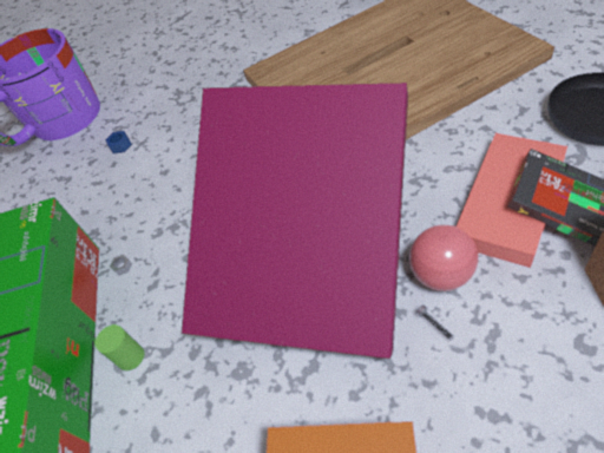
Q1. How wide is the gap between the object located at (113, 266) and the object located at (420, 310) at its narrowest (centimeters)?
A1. 20.5

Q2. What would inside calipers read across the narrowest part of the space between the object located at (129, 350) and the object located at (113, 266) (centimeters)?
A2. 5.9

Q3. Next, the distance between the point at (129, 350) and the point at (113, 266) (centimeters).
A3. 8.1

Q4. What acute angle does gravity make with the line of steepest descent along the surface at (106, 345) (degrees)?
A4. 89

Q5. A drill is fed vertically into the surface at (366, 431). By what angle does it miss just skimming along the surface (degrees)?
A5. 90

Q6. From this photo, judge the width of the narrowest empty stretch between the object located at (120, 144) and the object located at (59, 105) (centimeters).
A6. 4.6

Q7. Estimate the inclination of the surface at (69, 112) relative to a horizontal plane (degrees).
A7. 85

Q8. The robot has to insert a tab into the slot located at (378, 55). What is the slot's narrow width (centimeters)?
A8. 1.3

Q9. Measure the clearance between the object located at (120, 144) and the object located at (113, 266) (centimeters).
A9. 12.3

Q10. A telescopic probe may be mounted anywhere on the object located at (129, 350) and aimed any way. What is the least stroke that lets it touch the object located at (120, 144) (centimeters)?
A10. 19.4

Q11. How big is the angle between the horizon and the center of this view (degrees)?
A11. 51

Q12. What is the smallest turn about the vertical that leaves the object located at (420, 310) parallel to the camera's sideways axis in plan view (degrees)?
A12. 52

